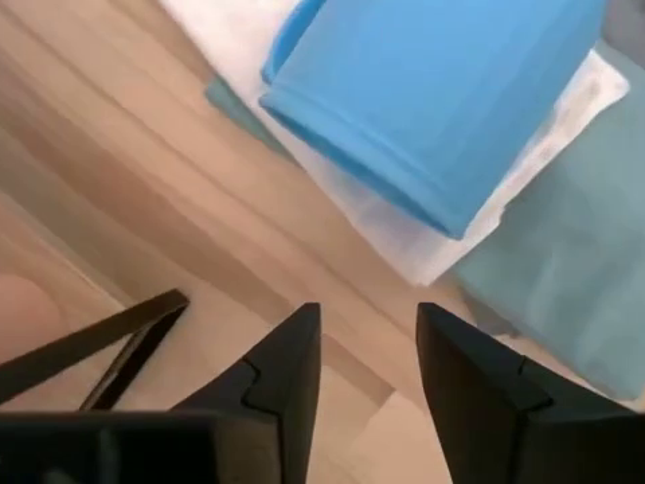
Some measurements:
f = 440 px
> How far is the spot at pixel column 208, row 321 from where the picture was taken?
232 millimetres
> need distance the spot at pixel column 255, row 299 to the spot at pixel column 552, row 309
140 millimetres
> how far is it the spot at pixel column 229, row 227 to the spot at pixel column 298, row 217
37 millimetres
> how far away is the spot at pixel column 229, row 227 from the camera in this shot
227 millimetres
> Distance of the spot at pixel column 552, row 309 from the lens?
174 millimetres
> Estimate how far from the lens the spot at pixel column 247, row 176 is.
224 millimetres
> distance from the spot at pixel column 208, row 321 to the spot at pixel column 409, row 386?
110 millimetres
